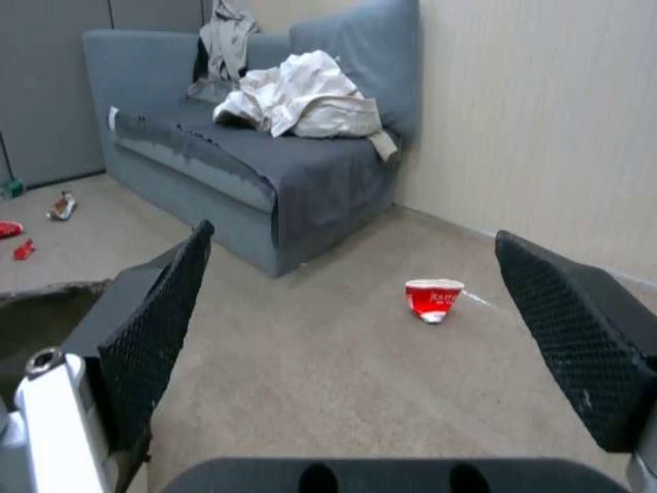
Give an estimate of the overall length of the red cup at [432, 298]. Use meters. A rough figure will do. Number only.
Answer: 0.13
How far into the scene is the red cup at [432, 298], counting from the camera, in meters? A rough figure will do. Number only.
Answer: 0.91
